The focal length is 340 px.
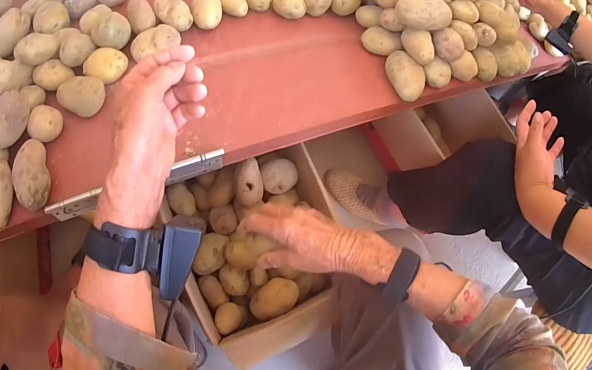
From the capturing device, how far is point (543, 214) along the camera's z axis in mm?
360

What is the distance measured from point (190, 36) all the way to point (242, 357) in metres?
0.54

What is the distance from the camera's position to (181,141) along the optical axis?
0.42 meters

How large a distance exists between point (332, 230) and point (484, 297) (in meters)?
0.18

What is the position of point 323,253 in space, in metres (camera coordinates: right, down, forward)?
(0.028, 0.072, 0.354)

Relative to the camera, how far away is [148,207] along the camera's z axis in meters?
0.25

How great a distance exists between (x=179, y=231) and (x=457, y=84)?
53.0 cm

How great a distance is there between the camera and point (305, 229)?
0.36m

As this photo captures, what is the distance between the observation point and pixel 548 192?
35.9 centimetres

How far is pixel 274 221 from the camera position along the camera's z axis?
37.6 centimetres

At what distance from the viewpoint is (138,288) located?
0.825 ft

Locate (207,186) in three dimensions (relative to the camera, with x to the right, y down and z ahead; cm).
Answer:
(-16.8, 0.4, 63.4)

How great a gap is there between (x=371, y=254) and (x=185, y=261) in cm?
18.6

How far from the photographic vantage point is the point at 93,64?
400 millimetres

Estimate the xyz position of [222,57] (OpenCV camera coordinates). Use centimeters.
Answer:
(-11.7, -19.3, 49.0)

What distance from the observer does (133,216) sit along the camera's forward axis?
24.0cm
